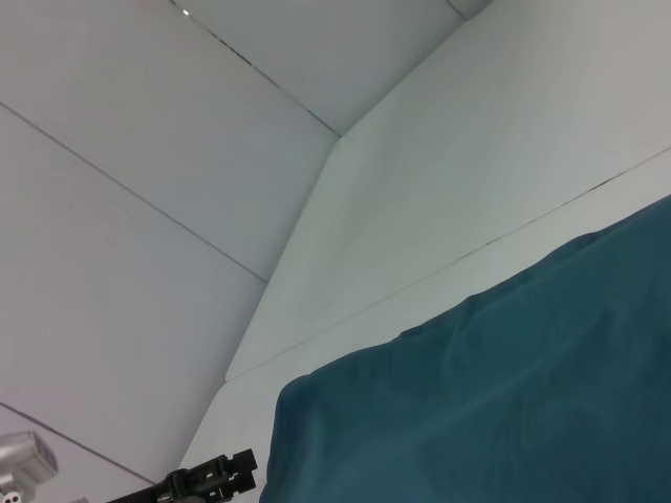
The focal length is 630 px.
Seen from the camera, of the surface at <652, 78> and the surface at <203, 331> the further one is the surface at <203, 331>.
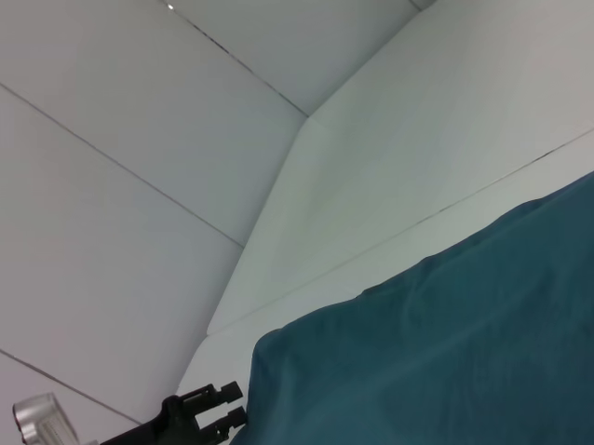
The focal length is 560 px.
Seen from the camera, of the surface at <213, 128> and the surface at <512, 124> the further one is the surface at <213, 128>.
